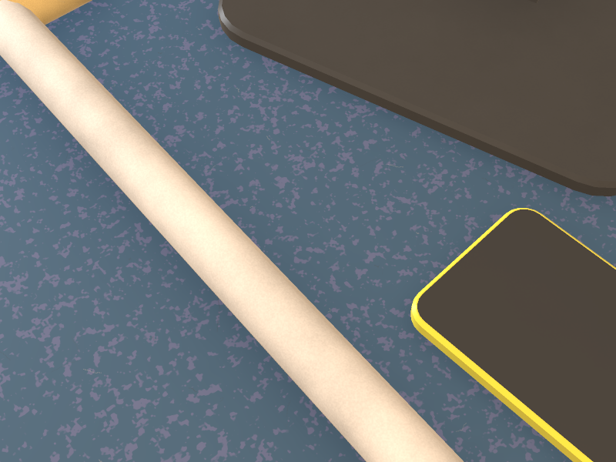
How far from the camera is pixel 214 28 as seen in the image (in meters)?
0.474

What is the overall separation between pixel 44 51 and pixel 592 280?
0.837ft

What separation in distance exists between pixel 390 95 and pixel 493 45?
5.9cm

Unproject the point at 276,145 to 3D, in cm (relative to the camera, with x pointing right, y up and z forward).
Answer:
(-1.4, 3.8, 43.2)

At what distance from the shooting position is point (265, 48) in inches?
17.94

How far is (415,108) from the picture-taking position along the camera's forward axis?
0.432 meters

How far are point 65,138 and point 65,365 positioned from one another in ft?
0.374

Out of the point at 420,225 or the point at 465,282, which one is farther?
the point at 420,225

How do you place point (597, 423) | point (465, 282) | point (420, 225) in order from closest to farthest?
point (597, 423), point (465, 282), point (420, 225)

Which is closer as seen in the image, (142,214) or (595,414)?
(595,414)

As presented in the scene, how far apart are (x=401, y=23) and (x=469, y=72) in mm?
43

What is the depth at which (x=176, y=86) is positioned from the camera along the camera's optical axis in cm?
45.2

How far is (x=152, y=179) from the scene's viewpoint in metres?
0.390

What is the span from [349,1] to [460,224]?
133mm

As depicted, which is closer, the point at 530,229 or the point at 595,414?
the point at 595,414

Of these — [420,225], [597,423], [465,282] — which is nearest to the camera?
[597,423]

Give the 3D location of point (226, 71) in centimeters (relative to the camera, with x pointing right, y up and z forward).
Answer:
(-3.8, 7.6, 45.8)

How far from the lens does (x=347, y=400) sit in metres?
0.337

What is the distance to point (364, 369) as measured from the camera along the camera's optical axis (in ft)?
1.128

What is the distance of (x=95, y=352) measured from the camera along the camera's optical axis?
1.228ft

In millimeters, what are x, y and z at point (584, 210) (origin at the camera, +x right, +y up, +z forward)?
(118, 9, 412)

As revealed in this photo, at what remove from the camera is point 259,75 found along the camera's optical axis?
1.497 ft

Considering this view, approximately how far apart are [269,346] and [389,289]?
6.0 cm
